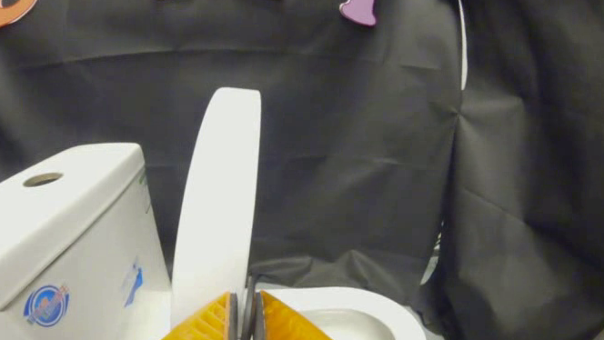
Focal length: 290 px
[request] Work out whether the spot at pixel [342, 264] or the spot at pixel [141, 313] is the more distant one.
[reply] spot at pixel [342, 264]
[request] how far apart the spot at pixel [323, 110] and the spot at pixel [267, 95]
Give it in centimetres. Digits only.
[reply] 19.9
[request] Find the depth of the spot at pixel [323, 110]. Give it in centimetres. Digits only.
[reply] 97.3
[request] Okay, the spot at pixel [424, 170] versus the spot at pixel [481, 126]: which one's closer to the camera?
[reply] spot at pixel [481, 126]
